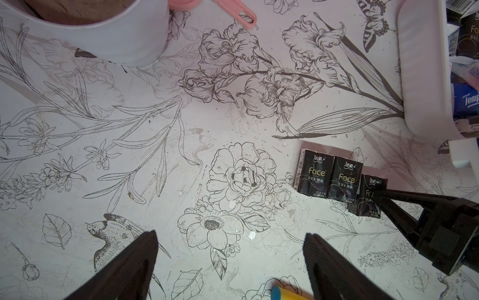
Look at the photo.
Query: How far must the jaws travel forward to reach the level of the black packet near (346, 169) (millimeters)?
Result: 150
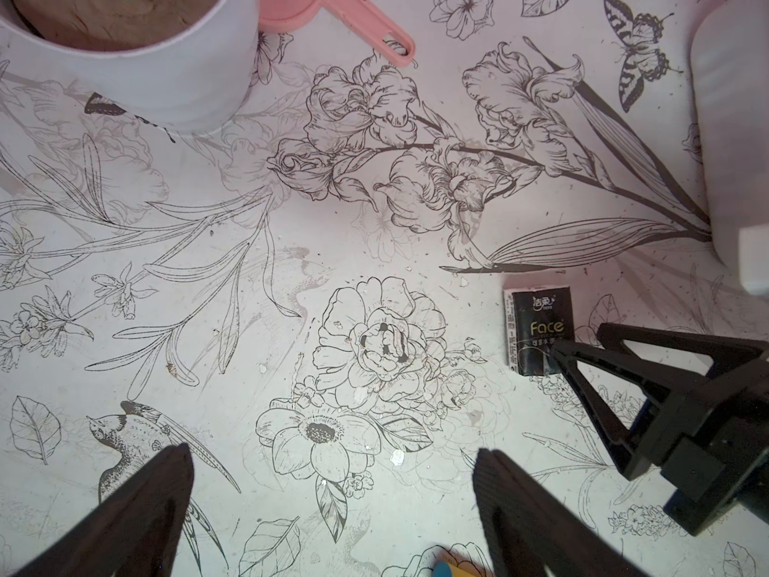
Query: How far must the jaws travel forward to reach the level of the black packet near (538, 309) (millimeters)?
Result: 152
